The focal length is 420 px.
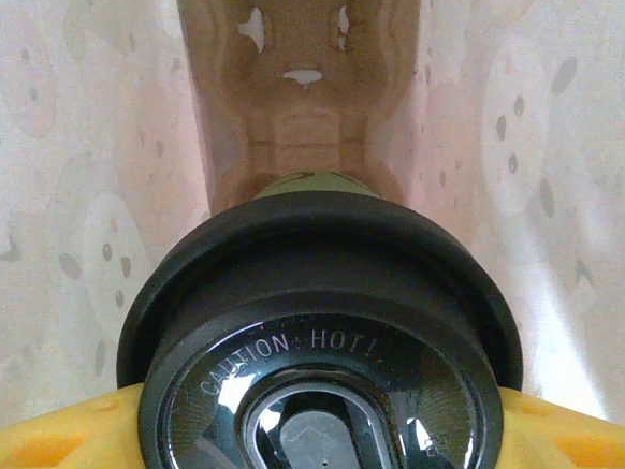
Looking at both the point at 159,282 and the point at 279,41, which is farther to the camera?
the point at 279,41

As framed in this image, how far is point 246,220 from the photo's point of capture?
0.078 meters

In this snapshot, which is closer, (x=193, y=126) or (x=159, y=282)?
(x=159, y=282)

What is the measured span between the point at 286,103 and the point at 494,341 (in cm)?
18.4

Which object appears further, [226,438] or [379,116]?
[379,116]

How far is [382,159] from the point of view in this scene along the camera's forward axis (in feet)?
0.757

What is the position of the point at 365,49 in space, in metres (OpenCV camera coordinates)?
(0.028, -0.096, 0.222)

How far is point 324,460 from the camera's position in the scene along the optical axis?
7.6 cm

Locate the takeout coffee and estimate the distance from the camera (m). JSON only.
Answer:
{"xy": [319, 351], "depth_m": 0.071}

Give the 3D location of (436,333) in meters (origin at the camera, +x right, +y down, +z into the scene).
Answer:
(0.020, 0.016, 0.068)

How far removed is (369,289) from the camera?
2.68 inches

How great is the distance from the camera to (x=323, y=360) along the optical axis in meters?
0.072

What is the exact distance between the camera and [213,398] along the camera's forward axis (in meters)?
0.074

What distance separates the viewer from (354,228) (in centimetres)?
7.8

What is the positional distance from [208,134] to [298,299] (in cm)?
17.0

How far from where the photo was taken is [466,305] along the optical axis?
0.274 ft

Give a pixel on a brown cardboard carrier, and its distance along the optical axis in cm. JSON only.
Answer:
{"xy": [301, 89], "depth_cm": 23.7}

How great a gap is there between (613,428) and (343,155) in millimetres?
184

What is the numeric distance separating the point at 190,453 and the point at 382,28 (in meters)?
0.203
